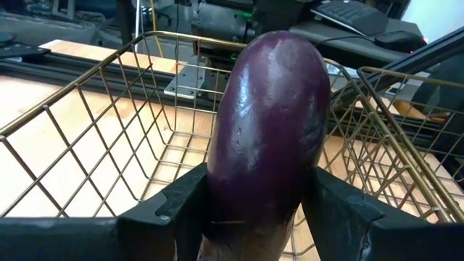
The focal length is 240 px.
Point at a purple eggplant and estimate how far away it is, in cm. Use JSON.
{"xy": [271, 127], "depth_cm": 6.9}
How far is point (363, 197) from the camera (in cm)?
7.0
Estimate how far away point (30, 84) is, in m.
0.36
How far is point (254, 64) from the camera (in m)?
0.07
